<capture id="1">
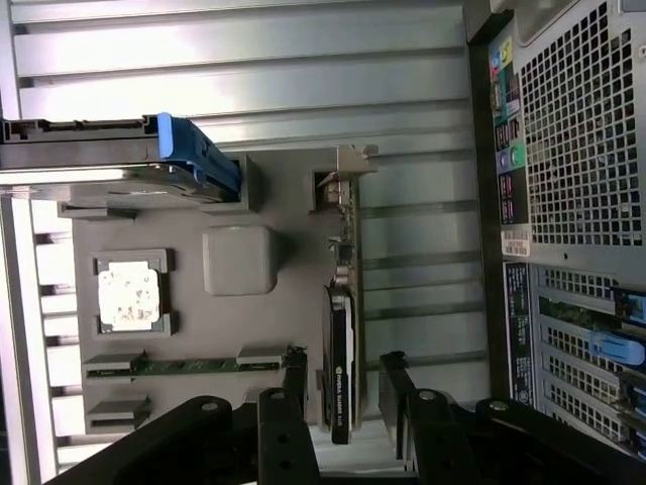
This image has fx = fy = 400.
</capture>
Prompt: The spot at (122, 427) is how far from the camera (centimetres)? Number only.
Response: 28.0

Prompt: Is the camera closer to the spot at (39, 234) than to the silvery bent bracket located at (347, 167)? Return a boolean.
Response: False

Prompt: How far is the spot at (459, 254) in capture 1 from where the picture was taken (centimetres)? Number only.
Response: 30.7

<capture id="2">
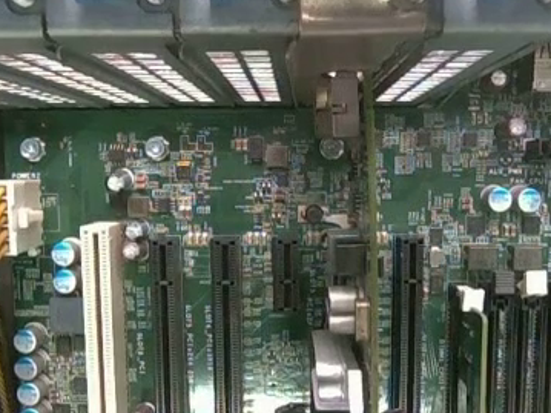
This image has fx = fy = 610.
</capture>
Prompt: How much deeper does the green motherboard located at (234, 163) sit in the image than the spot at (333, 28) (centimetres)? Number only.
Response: 11.1

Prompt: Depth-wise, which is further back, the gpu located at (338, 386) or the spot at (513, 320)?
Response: spot at (513, 320)

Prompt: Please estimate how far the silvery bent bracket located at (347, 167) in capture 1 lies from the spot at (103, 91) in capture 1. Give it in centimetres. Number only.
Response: 23.1

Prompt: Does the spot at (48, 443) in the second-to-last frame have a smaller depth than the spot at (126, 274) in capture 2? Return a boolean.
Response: False

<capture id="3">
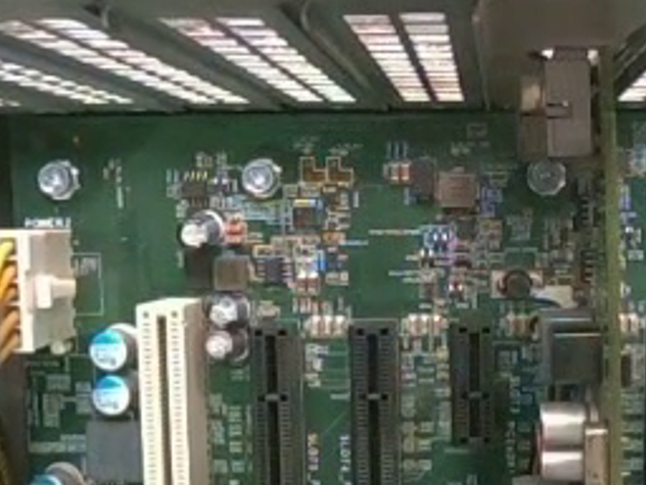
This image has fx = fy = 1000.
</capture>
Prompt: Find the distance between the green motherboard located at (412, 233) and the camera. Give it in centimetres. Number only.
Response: 20.7

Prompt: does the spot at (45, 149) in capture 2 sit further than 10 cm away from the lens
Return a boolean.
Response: True

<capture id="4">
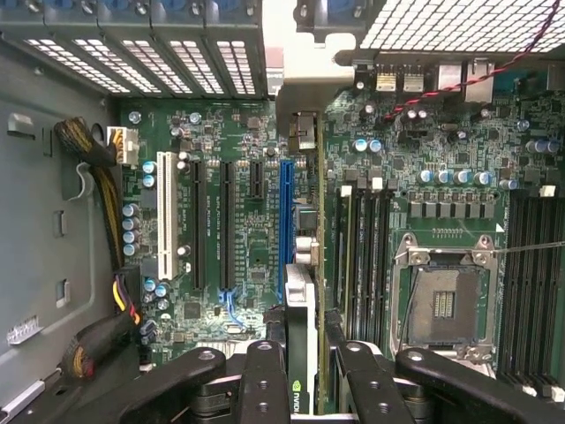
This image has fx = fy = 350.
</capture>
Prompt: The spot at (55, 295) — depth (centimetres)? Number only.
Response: 18.4

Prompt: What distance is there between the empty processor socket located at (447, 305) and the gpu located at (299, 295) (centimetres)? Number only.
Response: 16.3

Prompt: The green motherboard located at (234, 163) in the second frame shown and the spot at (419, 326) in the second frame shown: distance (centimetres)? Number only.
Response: 8.4

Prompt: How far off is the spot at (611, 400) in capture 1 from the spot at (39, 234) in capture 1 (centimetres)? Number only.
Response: 40.1

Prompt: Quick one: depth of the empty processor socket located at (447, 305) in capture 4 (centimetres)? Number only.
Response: 25.0

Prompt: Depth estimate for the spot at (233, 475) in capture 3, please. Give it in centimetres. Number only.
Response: 21.3

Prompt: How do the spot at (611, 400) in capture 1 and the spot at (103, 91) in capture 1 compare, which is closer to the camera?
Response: spot at (611, 400) in capture 1

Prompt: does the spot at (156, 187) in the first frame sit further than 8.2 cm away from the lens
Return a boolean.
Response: True

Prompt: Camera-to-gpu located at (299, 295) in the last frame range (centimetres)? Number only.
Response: 13.8

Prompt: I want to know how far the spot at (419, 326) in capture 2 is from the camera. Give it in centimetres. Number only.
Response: 20.2

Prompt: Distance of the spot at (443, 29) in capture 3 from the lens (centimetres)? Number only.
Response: 12.0

